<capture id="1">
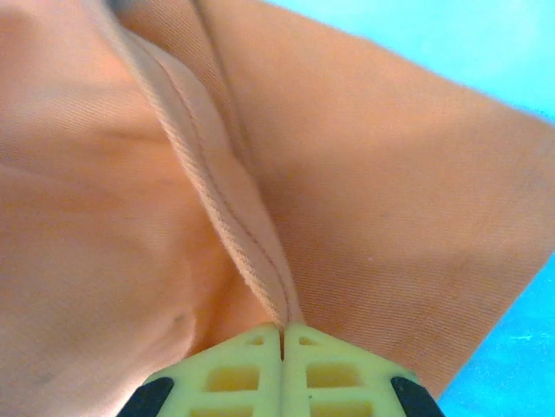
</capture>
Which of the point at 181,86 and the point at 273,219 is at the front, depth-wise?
the point at 181,86
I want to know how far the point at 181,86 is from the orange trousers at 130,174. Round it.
5 cm
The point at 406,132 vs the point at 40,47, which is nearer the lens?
the point at 406,132
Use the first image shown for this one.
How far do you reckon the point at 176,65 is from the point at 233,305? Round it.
10 cm
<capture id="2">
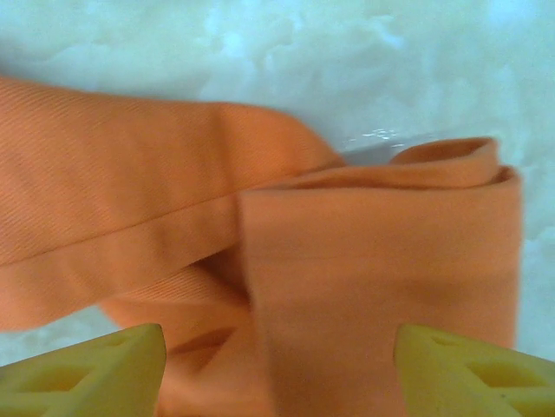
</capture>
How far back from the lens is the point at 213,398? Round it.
14 cm
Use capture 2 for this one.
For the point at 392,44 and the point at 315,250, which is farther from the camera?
the point at 392,44
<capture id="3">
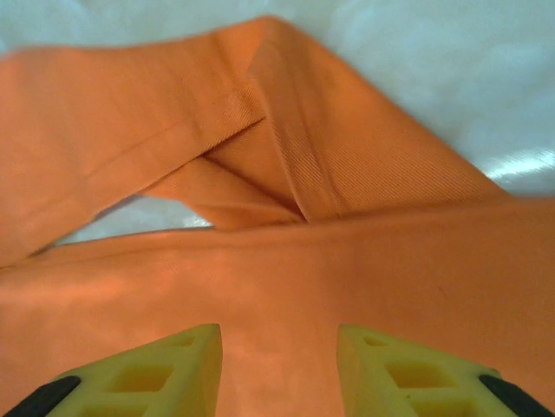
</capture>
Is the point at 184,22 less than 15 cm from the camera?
nope
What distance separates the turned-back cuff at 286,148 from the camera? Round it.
18 cm
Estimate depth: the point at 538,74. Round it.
15 cm
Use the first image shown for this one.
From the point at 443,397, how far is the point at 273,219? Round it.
10 cm
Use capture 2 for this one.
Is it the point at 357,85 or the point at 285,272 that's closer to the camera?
the point at 285,272
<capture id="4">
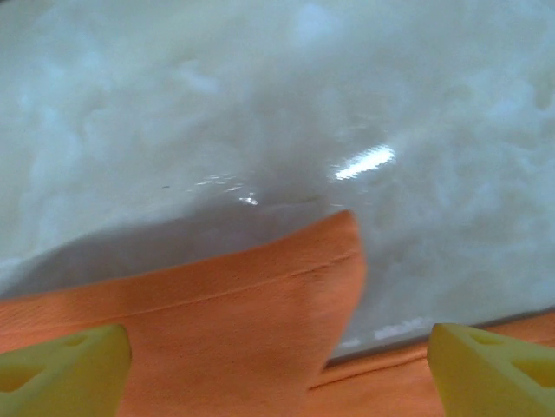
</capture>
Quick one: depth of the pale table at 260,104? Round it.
14 cm
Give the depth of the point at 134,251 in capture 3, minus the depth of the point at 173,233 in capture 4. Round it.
11 cm
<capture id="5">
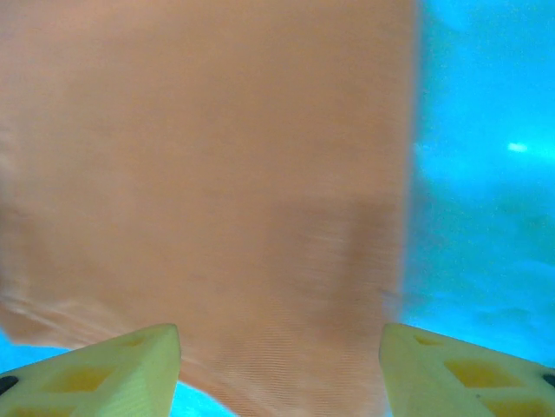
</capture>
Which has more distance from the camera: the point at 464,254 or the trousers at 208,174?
the trousers at 208,174
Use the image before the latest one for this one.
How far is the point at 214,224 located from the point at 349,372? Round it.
9 cm
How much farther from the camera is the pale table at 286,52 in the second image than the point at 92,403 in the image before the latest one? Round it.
7 cm
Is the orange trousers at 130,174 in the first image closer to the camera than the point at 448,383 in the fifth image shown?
nope
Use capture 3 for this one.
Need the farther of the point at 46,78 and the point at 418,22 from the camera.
the point at 46,78
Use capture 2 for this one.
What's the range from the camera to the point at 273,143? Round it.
14 cm
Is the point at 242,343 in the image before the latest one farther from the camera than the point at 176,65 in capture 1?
nope
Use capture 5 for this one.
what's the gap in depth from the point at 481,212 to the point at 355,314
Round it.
3 cm
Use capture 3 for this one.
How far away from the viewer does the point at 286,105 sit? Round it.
18 cm
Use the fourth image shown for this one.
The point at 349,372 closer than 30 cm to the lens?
yep
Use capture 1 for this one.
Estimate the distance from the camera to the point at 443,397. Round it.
14 cm
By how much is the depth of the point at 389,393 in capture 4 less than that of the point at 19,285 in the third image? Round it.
16 cm
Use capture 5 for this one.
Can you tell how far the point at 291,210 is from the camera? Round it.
17 cm
